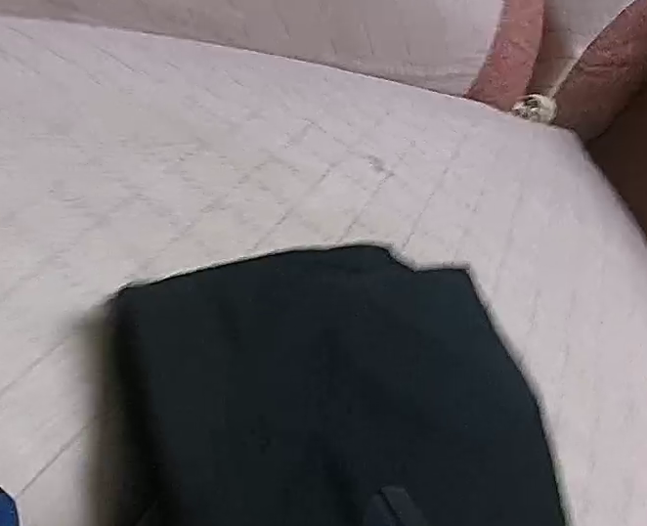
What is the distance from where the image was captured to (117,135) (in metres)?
0.351

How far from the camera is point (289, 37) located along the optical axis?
55.0 cm

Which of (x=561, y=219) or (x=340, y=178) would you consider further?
(x=561, y=219)

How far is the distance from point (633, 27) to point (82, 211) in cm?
68.7

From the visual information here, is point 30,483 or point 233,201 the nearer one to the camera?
point 30,483

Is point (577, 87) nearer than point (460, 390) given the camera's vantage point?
No

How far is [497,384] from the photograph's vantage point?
0.263m

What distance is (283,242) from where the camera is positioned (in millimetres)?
343

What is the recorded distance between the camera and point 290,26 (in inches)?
21.35

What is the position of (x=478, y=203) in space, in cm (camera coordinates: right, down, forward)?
(12.6, -4.9, 47.7)

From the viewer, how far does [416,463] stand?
0.216m

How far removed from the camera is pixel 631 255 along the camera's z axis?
573mm

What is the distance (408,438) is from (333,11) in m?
0.445

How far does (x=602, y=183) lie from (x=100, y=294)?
0.617 m

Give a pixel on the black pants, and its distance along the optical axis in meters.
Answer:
(333,462), 0.200 meters

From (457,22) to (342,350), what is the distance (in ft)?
1.580

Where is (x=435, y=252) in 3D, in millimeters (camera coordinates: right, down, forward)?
(75, -8, 401)

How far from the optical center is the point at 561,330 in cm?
41.1
